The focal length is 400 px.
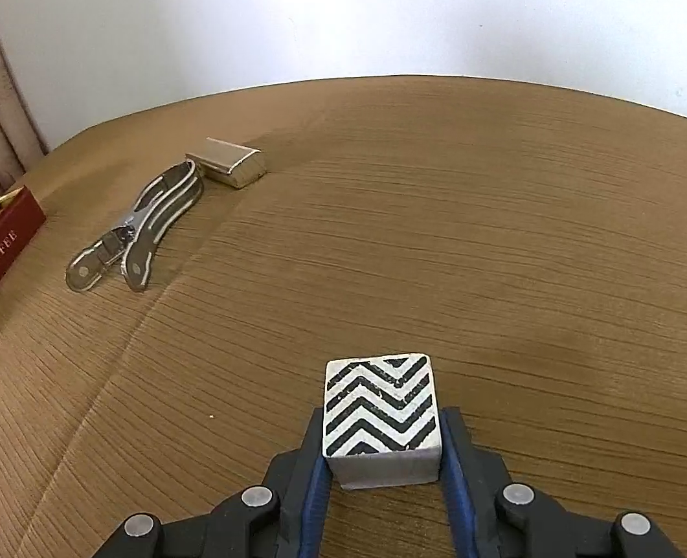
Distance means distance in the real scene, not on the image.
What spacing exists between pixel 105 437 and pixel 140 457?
0.100ft

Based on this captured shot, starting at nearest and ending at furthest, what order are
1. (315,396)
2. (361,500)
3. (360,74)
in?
1. (361,500)
2. (315,396)
3. (360,74)

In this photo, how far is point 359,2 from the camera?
0.36 m

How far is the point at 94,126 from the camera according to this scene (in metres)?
0.71

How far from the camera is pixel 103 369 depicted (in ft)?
0.65

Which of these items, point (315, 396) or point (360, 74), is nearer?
point (315, 396)

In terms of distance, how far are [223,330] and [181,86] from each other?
1.729 feet

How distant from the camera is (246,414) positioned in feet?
0.53

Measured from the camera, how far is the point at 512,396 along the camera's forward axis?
140mm

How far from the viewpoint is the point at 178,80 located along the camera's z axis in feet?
1.79

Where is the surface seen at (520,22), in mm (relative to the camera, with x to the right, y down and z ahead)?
(156, -249, 295)

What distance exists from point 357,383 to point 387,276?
0.10 m

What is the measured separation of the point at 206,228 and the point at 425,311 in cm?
16.7

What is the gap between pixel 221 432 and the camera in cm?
15.6

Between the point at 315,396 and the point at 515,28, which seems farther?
the point at 515,28

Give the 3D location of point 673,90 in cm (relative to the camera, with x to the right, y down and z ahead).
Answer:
(29.6, -19.0, 24.7)

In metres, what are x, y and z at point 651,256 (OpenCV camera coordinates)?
(0.166, -0.017, 0.171)

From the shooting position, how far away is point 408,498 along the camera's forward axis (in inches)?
4.70

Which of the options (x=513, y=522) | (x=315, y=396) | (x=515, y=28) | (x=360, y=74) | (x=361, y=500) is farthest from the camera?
(x=360, y=74)

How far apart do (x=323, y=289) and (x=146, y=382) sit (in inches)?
4.13

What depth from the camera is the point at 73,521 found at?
0.448 feet

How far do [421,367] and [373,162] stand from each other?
0.20m

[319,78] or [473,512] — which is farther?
[319,78]
